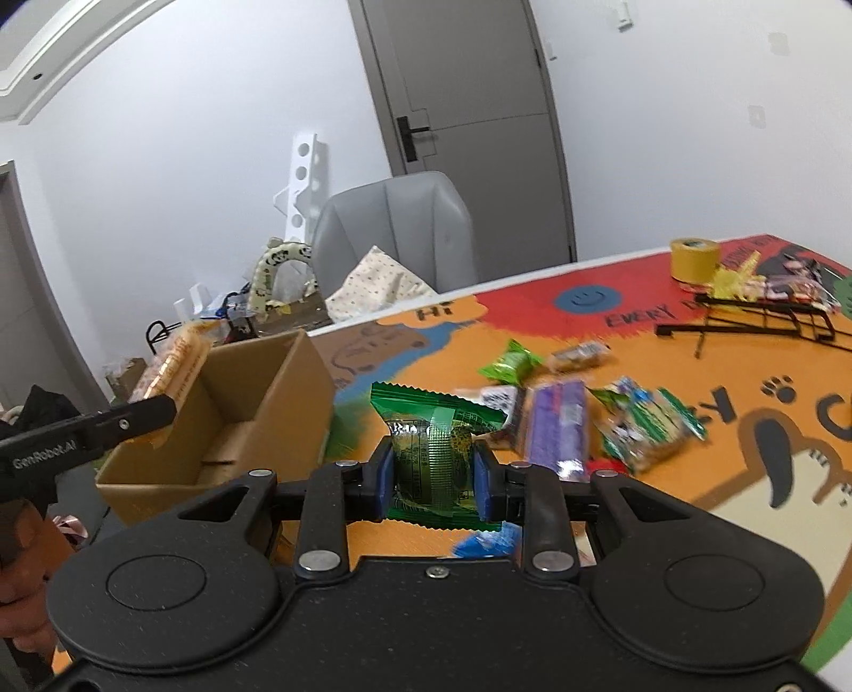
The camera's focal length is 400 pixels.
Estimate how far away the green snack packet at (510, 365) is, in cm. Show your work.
Real span ≈ 3.2 cm
Opposite edges: (500, 356), (524, 379)
Apparent span = √((524 − 500)² + (379 − 356)²) = 33 px
Depth = focal length × real span ÷ apparent span = 400 × 3.2 ÷ 33 = 38.8 cm
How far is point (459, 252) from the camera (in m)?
1.034
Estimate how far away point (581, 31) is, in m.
1.106
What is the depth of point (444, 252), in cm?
107.0
